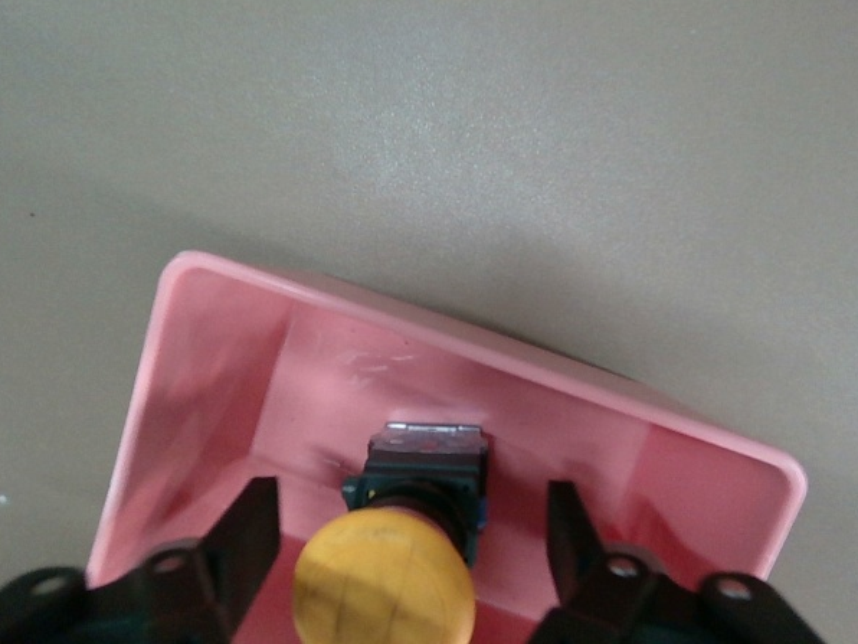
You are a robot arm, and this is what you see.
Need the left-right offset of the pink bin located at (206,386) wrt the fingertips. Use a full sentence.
Laterally, the pink bin located at (206,386) lies away from the gripper tips by 54 millimeters to the left.

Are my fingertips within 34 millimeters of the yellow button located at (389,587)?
no

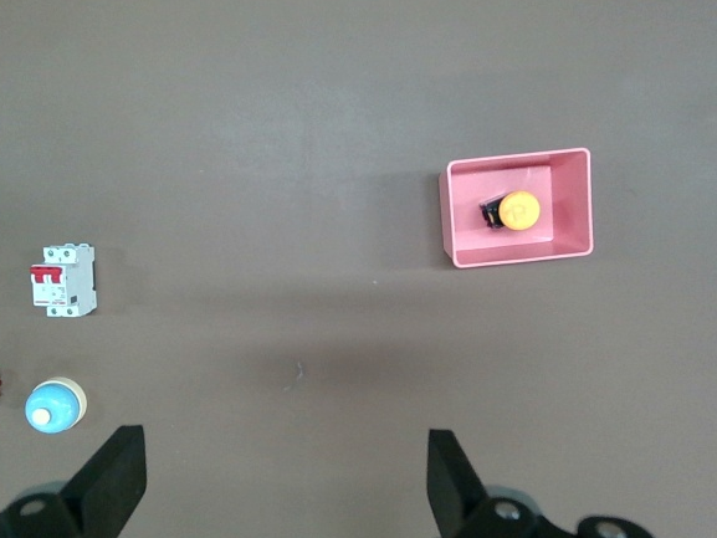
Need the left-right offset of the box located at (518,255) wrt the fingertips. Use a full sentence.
Laterally, the box lies away from the gripper tips by 222 millimeters to the right.

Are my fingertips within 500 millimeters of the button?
yes

